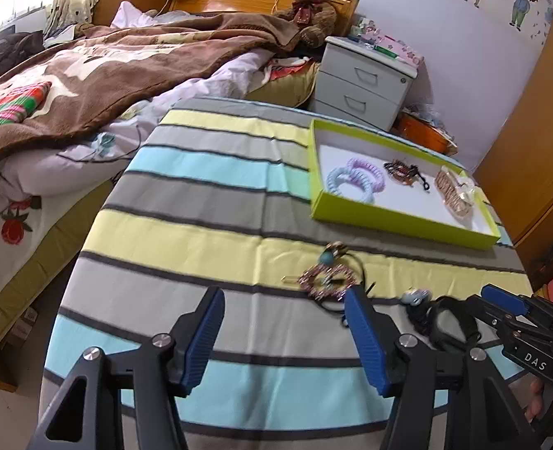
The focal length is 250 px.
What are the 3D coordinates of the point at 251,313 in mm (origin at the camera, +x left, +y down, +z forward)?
(18, 61, 168)

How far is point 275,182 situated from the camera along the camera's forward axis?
0.259m

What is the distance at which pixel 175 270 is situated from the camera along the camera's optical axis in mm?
176

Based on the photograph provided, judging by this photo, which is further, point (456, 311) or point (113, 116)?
point (113, 116)

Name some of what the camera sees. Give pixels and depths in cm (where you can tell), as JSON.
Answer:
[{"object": "striped cloth", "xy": [205, 196], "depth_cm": 22.8}, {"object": "grey nightstand", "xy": [363, 84], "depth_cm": 88.9}, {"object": "brown blanket", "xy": [81, 77]}, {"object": "teddy bear", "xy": [312, 6]}]

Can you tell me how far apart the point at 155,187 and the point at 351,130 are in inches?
10.00

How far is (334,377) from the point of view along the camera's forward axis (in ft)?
0.485

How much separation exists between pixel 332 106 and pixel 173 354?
1143mm

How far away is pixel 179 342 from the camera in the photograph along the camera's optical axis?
7.6 cm

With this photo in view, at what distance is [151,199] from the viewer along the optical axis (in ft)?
0.700

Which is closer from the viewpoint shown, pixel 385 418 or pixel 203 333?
pixel 203 333

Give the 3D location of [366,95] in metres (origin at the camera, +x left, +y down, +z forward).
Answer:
(-0.375, -0.544, 0.914)

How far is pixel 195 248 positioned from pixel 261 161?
13.3 centimetres

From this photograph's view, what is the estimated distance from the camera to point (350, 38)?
38.23 inches

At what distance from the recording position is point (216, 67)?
60.9cm

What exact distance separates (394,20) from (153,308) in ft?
5.156

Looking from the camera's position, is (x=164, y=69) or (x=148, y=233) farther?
(x=164, y=69)

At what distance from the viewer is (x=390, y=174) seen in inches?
12.38
